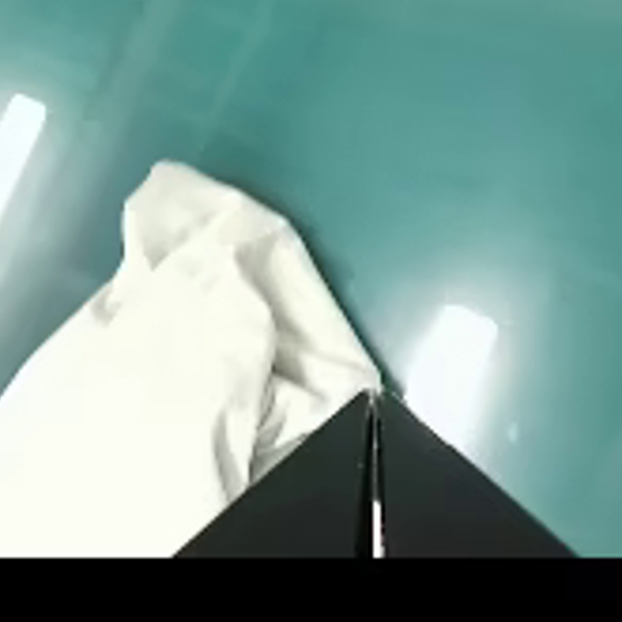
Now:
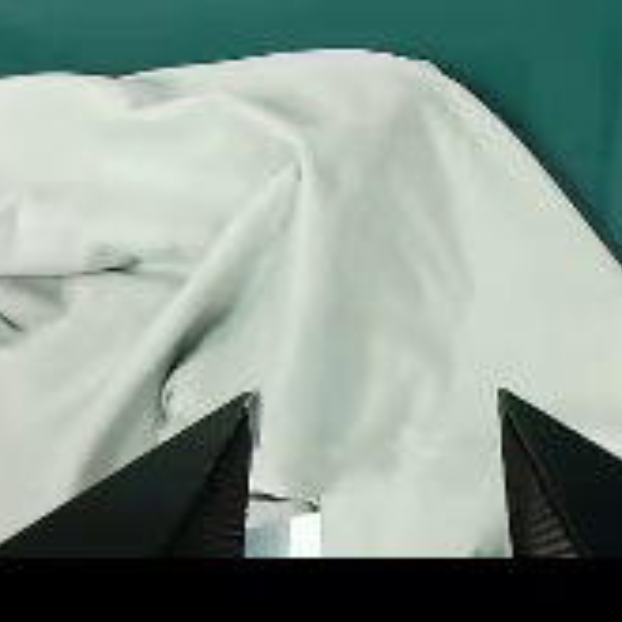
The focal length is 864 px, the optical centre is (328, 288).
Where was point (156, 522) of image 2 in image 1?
on the gripper
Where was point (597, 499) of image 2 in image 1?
on the gripper
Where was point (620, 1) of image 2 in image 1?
out of view
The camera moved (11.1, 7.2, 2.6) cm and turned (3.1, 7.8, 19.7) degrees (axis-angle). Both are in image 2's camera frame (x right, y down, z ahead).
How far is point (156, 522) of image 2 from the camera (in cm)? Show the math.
Same point in image 1: it moves with the camera, so can't triangulate
Estimated depth ≈ 11.5 cm
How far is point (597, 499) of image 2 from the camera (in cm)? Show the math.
Same point in image 1: it moves with the camera, so can't triangulate
Estimated depth ≈ 11.7 cm
